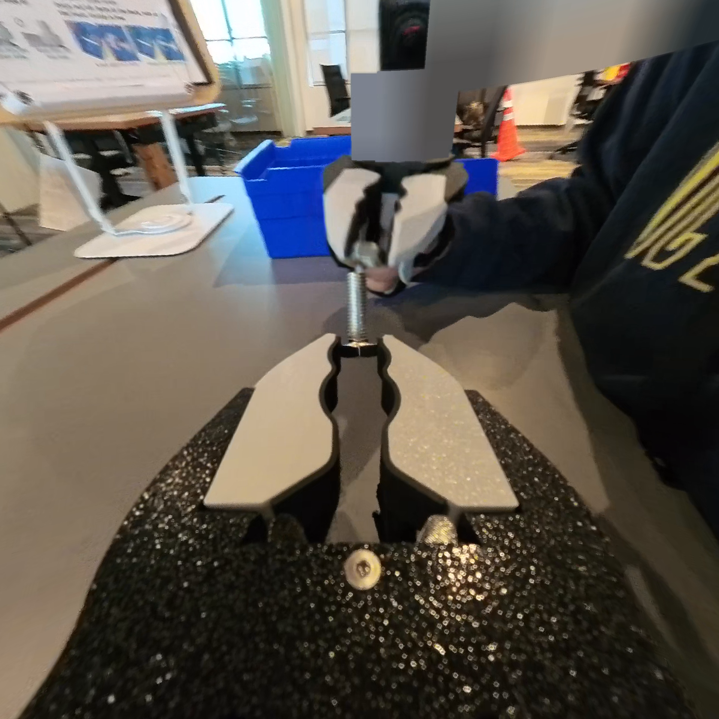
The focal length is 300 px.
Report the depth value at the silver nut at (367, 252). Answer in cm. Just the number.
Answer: 14
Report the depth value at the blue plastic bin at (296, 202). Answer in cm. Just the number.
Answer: 34
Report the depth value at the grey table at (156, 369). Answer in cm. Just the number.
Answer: 25
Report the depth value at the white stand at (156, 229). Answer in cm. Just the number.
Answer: 47
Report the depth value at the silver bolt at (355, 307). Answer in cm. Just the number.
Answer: 13
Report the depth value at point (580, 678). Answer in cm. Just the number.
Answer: 4
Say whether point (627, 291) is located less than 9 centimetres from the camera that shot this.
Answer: No.
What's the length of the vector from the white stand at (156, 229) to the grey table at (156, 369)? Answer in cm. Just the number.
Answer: 33
